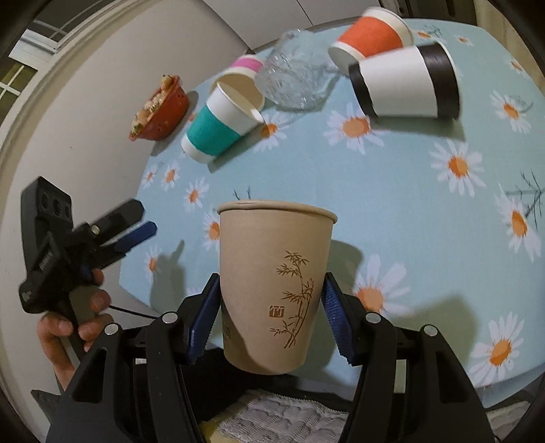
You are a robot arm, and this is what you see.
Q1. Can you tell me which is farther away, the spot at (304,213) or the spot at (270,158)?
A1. the spot at (270,158)

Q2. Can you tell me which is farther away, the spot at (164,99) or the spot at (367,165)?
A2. the spot at (164,99)

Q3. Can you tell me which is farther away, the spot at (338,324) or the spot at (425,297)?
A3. the spot at (425,297)

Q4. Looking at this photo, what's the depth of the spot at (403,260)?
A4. 12.6 cm

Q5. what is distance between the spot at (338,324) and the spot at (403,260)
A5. 8.1 cm

